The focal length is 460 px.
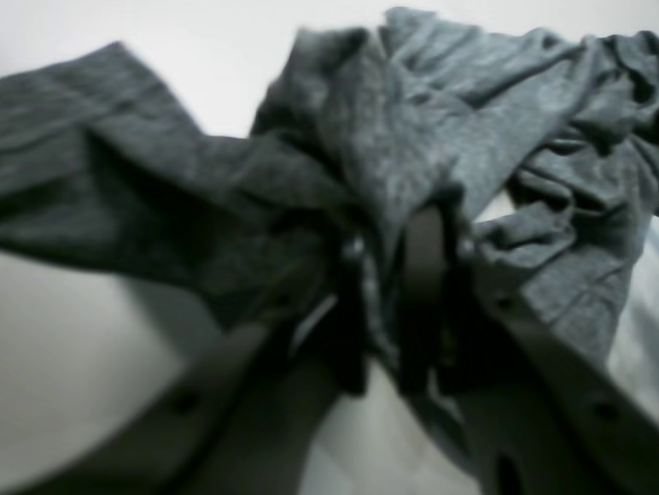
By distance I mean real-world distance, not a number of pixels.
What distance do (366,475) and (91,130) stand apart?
0.18 m

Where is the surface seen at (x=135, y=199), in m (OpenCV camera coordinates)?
(-0.071, -0.018, 0.185)

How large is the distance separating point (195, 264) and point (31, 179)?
0.06 metres

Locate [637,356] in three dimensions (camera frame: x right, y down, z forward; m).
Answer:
(0.242, 0.085, 0.332)

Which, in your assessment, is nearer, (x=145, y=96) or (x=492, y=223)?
(x=145, y=96)

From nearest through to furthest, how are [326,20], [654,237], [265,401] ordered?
[265,401] → [326,20] → [654,237]

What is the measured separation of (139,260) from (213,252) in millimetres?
27

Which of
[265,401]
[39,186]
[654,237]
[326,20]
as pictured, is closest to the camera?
[265,401]

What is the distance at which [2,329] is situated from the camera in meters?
0.16

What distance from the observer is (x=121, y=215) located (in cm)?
18.4

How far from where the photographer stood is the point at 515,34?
14.47 inches

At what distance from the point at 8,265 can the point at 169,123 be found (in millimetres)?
76

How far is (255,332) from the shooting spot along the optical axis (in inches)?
3.13

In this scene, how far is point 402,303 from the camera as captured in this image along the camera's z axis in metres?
0.10

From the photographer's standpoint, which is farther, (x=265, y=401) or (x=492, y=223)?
(x=492, y=223)

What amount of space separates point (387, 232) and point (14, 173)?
5.50 inches

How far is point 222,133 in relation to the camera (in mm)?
215

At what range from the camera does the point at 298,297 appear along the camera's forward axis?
0.293 feet

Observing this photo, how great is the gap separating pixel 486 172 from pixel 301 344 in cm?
22.4

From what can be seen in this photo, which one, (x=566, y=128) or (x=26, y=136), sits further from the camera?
(x=566, y=128)

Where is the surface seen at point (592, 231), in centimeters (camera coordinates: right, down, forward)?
(19.6, -1.2, 32.3)

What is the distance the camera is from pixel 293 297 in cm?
9.0

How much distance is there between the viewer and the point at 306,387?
0.09m
